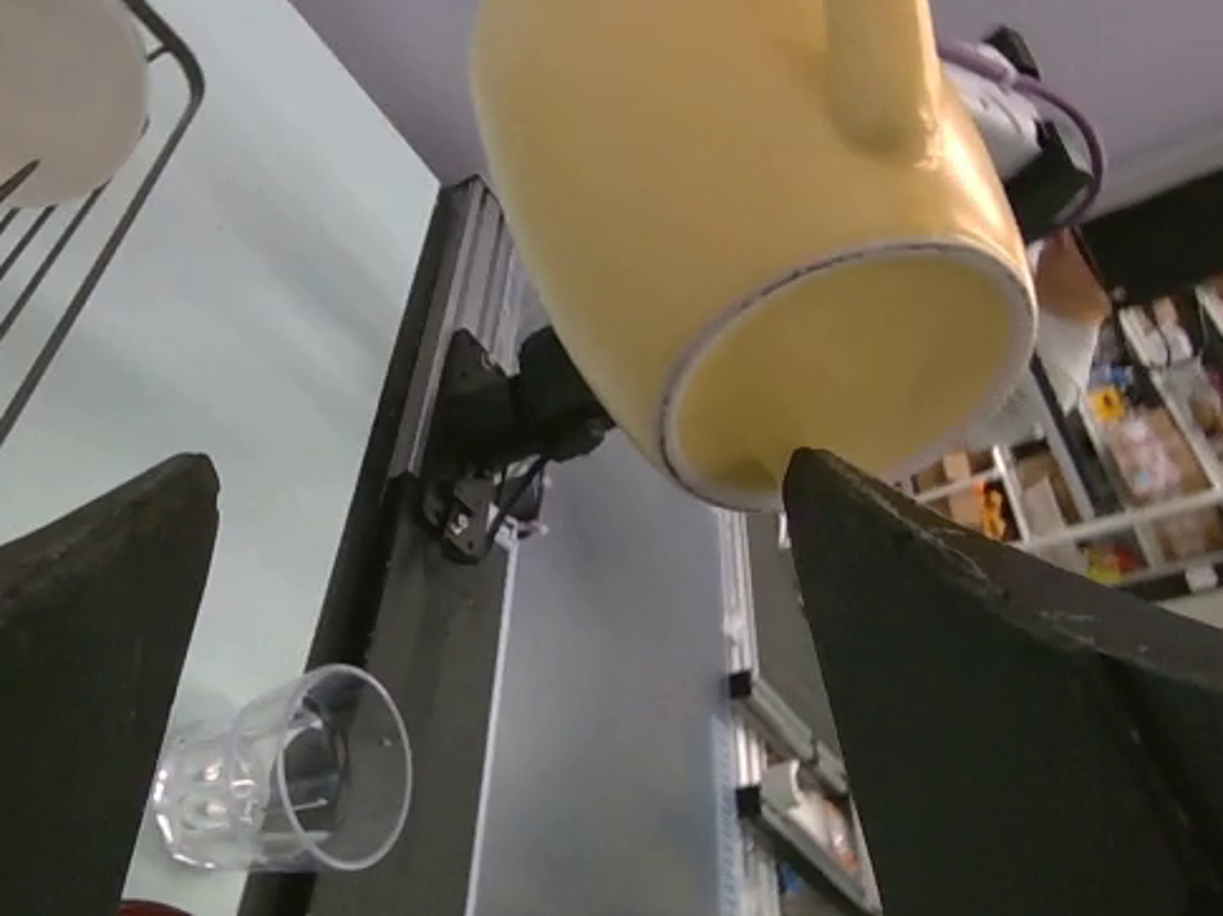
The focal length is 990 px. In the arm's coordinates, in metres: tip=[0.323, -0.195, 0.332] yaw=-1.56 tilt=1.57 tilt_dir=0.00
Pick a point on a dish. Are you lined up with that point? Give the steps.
Dish: pixel (21, 36)
Going straight down, the gripper lands at: (495, 470)
Offset right in the picture ≈ -0.033 m
Offset up in the picture ≈ 0.286 m
Picture right, in the arm's axes = (cos(yaw), sin(yaw)) = (cos(-1.56), sin(-1.56)) = (0.011, -1.000)
Picture up, in the arm's axes = (-sin(yaw), cos(yaw)) = (1.000, 0.011)
Move = offset right · picture right + offset up · picture up = -0.033 · (0.011, -1.000) + 0.286 · (1.000, 0.011) = (0.286, 0.036) m
Goal = tip + move = (0.323, -0.195) + (0.286, 0.036) = (0.609, -0.159) m
Distance to move = √(0.286² + 0.036²) = 0.288 m
Lined up (within 0.02 m)? 0.288 ≥ 0.02, so no
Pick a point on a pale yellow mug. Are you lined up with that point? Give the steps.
Pale yellow mug: pixel (747, 187)
Going straight down, the gripper lands at: (495, 470)
Offset right in the picture ≈ -0.014 m, ignoring height (the point only appears right of the landing spot because of the viewpoint)
Offset up in the picture ≈ 0.015 m
Picture right, in the arm's axes = (cos(yaw), sin(yaw)) = (cos(-1.56), sin(-1.56)) = (0.011, -1.000)
Picture up, in the arm's axes = (-sin(yaw), cos(yaw)) = (1.000, 0.011)
Move = offset right · picture right + offset up · picture up = -0.014 · (0.011, -1.000) + 0.015 · (1.000, 0.011) = (0.015, 0.014) m
Goal = tip + move = (0.323, -0.195) + (0.015, 0.014) = (0.338, -0.181) m
Distance to move = √(0.015² + 0.014²) = 0.021 m
Lined up (within 0.02 m)? 0.021 ≥ 0.02, so no
